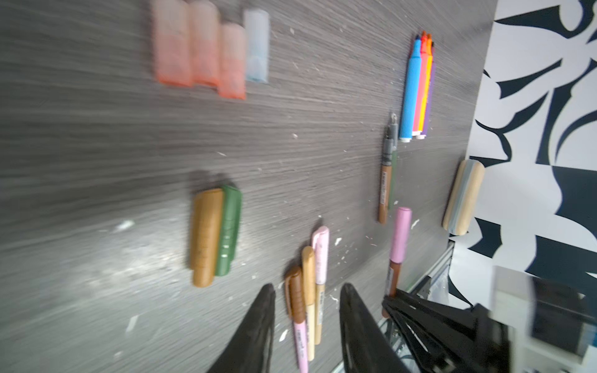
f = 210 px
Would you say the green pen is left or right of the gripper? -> right
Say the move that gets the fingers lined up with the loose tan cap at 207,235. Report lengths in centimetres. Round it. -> left 6 centimetres / up 0 centimetres
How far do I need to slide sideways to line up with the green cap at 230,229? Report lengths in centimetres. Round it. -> left 5 centimetres
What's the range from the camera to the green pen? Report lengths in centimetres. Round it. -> 28 centimetres
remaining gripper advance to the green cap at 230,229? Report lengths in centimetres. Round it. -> 5 centimetres
